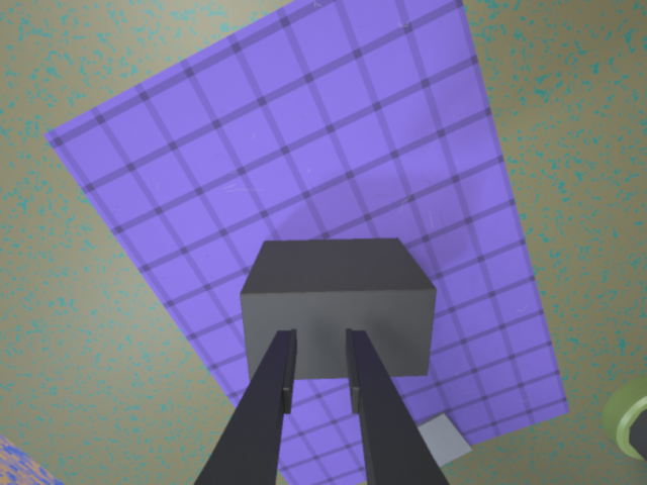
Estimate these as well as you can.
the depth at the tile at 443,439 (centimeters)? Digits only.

32.2

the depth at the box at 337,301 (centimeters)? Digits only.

17.5

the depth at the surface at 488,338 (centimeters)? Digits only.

29.0

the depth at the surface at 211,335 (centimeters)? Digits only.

28.2

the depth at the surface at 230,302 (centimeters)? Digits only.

27.2

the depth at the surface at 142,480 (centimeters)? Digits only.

33.7

